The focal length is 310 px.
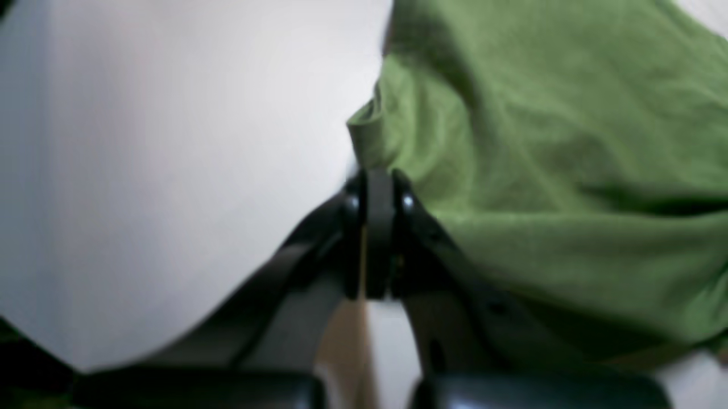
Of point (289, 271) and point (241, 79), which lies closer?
point (289, 271)

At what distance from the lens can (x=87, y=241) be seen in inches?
5.77

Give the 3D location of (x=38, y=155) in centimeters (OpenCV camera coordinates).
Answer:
(-17.1, -2.7, 15.6)

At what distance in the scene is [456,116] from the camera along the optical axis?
16.9 cm

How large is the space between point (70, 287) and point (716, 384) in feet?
1.002

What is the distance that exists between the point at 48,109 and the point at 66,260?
0.086 meters

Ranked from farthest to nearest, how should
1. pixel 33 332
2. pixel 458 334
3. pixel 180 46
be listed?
pixel 180 46, pixel 33 332, pixel 458 334

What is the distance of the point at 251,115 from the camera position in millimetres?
165

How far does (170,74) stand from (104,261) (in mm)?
104

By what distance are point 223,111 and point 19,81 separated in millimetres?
118

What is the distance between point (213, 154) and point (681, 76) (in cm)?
27.3

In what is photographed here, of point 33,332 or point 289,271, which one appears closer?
point 289,271

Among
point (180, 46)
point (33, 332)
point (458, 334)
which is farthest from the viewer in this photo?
point (180, 46)

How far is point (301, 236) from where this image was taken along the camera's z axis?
0.085 meters

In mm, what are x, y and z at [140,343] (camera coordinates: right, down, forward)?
(-103, 61, 137)

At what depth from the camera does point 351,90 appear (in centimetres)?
17.2

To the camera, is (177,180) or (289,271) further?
(177,180)

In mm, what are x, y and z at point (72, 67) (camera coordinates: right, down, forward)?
(-166, -78, 170)

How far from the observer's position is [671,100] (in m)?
0.178

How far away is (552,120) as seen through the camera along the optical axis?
16.7 cm

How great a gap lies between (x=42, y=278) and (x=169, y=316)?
2.51 inches

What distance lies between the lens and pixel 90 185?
0.153 m

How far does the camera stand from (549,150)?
16.5cm
